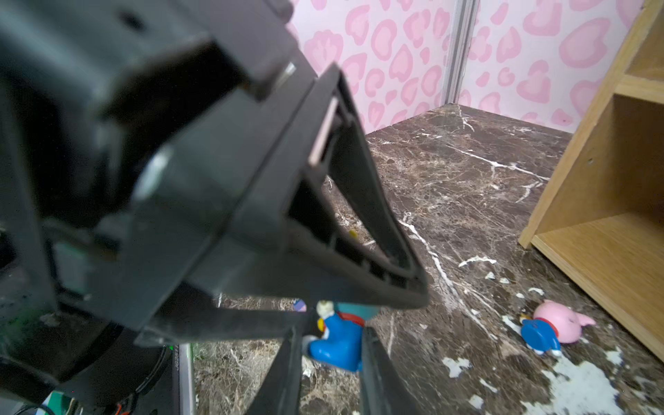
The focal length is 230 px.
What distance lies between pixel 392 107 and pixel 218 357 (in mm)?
615

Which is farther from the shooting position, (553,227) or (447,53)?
(447,53)

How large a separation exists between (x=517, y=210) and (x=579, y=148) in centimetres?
13.8

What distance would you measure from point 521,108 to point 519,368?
1.880 feet

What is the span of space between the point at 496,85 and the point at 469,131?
0.582 feet

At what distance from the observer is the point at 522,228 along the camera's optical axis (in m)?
0.296

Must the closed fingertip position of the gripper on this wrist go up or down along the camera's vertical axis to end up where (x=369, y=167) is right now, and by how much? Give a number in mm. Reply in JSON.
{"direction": "up", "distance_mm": 63}

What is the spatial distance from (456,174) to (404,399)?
0.406 meters

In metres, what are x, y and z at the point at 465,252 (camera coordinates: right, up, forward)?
(0.163, -0.049, 0.279)

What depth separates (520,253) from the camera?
0.269 metres

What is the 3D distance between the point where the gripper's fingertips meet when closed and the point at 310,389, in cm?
13.8

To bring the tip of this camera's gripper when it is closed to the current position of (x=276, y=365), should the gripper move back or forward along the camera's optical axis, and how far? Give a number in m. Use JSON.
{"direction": "back", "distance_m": 0.023}

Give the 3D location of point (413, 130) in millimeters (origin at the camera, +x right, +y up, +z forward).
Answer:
(198, 170, 545)

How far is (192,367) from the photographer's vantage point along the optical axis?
22.1 centimetres

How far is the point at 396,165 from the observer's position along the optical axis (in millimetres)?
442

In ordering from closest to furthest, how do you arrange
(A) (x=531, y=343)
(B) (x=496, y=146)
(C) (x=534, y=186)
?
(A) (x=531, y=343) → (C) (x=534, y=186) → (B) (x=496, y=146)

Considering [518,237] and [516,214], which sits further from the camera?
[516,214]

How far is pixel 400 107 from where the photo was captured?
2.070ft

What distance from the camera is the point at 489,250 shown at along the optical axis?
0.278 m

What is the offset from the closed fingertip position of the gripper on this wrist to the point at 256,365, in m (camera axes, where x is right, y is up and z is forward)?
(-0.069, -0.085, 0.120)

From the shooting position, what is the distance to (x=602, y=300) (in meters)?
0.206

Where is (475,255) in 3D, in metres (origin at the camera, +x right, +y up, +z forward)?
(0.173, -0.052, 0.274)

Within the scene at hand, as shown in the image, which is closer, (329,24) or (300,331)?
(300,331)

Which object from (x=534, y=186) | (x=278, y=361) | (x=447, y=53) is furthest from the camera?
(x=447, y=53)

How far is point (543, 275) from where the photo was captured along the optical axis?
24.6 centimetres

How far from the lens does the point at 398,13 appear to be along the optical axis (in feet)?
1.656

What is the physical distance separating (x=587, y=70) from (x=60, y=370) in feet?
2.624
